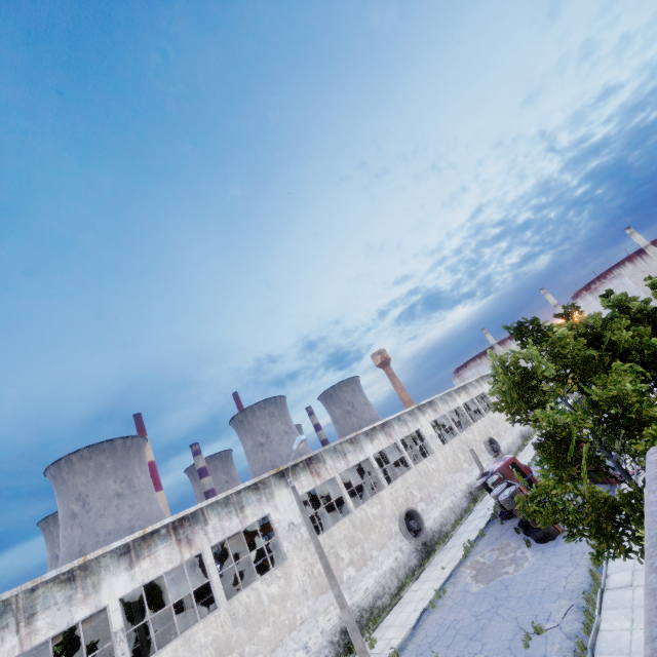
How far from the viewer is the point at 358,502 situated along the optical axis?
117 ft

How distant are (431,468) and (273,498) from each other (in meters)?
16.2

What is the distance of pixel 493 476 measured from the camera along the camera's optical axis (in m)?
22.4

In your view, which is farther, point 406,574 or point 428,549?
point 428,549

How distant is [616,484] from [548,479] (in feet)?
52.6

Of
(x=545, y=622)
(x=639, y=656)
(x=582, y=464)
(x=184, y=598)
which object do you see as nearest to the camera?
(x=582, y=464)

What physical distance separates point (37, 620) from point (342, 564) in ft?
47.9

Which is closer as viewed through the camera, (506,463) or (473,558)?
(473,558)

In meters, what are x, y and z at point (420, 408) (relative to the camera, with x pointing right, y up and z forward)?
(9.65, -8.36, 34.50)

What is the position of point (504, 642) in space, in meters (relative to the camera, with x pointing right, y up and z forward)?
(6.67, -11.87, 12.44)

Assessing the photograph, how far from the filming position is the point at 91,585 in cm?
1376

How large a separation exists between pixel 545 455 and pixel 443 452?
25944 millimetres

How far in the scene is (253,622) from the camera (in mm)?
16047

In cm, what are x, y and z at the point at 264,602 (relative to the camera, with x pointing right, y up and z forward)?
(-328, -1399, 1680)

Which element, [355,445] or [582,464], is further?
[355,445]

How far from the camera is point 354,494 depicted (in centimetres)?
4247

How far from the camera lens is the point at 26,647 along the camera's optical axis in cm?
1194

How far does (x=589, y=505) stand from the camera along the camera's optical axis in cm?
812

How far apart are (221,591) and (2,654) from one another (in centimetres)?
781

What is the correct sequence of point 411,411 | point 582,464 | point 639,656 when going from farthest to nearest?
point 411,411 → point 639,656 → point 582,464

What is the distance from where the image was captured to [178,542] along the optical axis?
16.2 m

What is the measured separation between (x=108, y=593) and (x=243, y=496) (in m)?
7.06

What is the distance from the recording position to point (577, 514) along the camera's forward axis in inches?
340
